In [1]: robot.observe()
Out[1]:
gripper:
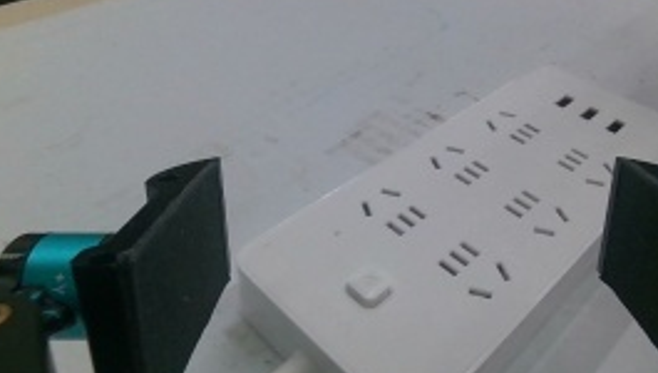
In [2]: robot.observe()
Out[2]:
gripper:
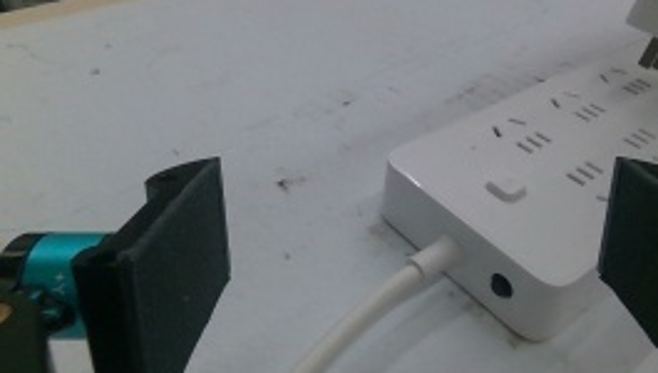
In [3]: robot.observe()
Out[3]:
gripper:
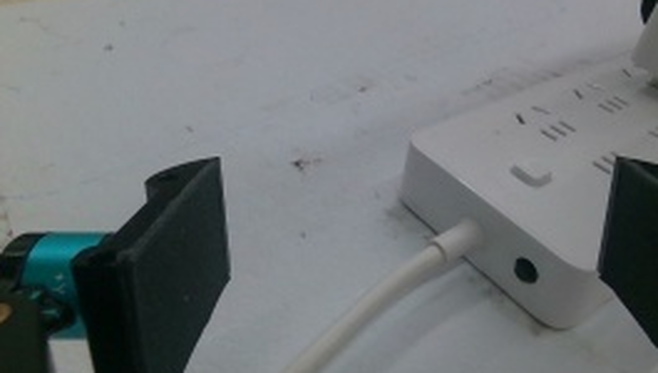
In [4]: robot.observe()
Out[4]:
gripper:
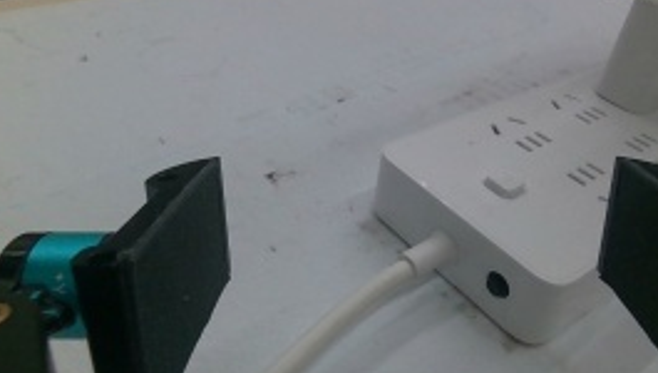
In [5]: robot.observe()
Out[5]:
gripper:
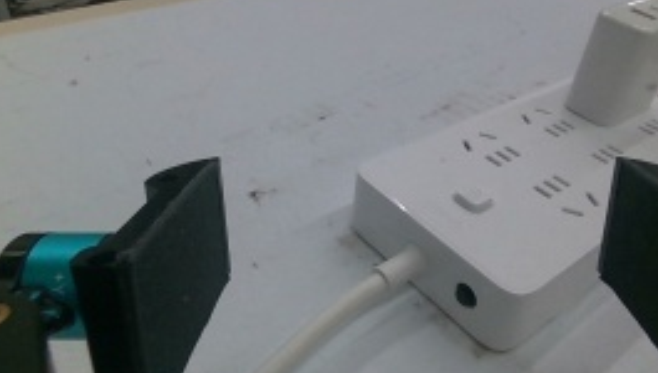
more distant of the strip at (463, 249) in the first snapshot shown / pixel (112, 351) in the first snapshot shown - the strip at (463, 249) in the first snapshot shown
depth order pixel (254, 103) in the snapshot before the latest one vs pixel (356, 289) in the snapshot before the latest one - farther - pixel (254, 103) in the snapshot before the latest one
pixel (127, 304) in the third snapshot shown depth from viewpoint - 70mm
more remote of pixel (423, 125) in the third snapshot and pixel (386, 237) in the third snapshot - pixel (423, 125) in the third snapshot
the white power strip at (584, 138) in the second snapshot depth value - 223mm
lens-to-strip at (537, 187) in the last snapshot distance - 208mm
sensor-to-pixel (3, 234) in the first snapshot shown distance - 235mm
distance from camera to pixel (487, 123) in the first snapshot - 252mm
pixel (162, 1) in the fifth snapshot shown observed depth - 442mm
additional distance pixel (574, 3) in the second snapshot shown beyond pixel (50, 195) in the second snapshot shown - 184mm
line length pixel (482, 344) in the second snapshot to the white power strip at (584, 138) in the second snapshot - 103mm
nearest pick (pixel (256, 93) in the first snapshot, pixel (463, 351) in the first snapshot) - pixel (463, 351) in the first snapshot
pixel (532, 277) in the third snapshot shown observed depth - 170mm
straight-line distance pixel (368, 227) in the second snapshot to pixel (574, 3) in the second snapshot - 317mm
